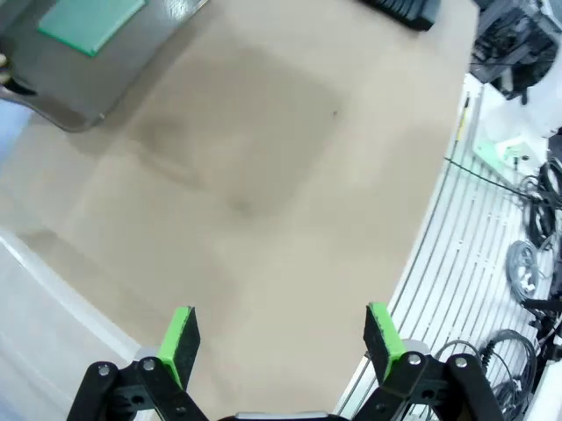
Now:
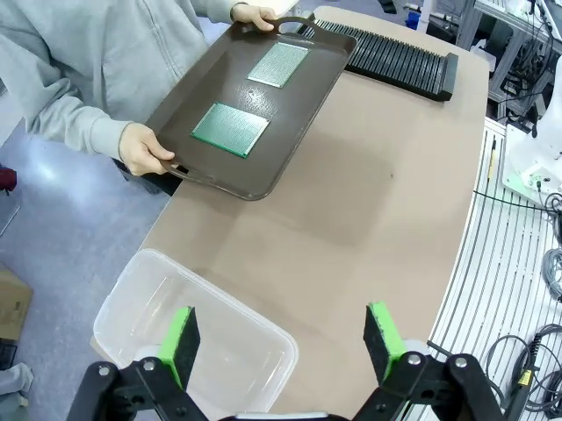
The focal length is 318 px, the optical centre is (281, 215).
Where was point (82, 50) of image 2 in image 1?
out of view
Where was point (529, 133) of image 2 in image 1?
[514, 100]
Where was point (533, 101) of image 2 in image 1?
[500, 72]
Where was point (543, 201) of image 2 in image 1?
[517, 182]
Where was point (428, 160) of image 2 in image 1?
[390, 101]
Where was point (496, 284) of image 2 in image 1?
[451, 276]
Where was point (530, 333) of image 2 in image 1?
[483, 339]
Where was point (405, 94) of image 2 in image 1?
[369, 13]
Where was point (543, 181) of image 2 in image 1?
[521, 158]
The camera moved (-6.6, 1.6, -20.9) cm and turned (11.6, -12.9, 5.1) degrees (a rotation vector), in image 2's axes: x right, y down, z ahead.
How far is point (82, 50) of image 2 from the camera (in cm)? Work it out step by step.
Same point in image 1: out of view, so can't triangulate
Depth by eye ≈ 43.5 cm
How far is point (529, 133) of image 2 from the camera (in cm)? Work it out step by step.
Same point in image 1: (514, 100)
Lens distortion: too large to triangulate
Depth by eye ≈ 66.6 cm
